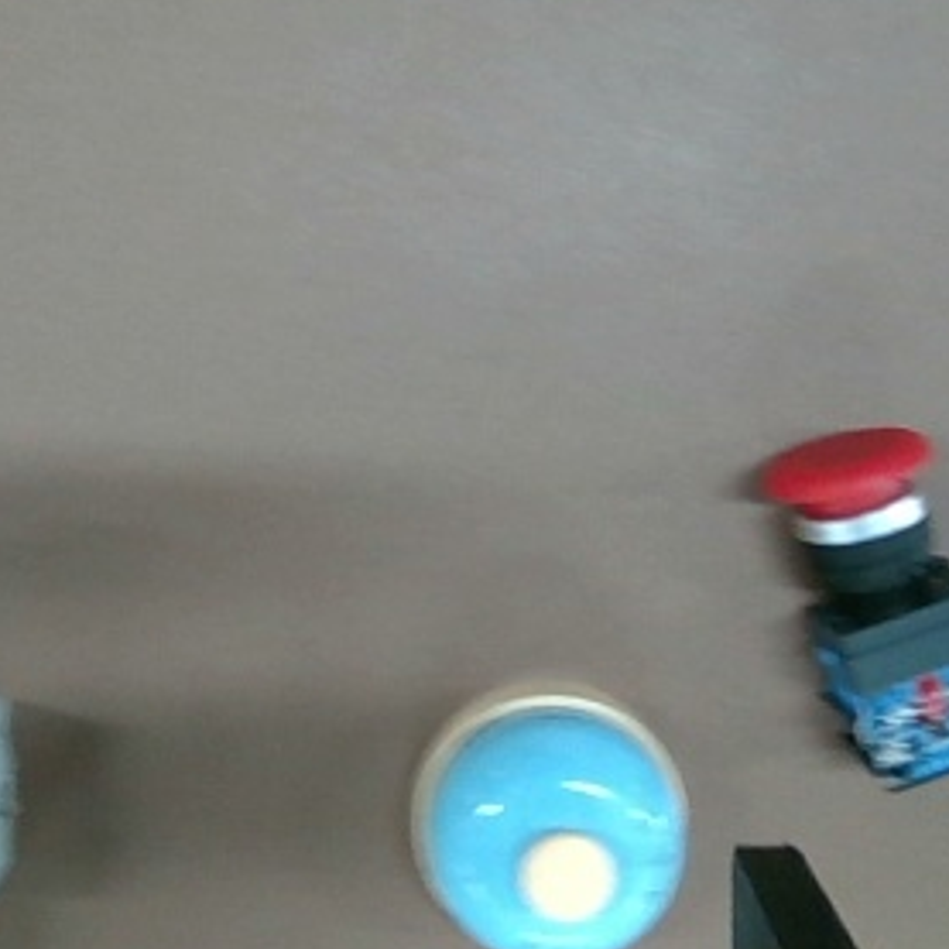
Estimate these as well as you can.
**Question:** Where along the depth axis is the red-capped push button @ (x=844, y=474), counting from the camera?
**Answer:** The red-capped push button @ (x=844, y=474) sits about 29.5 centimeters away.

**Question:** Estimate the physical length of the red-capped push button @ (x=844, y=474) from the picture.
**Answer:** I'd say 3.7 centimeters.

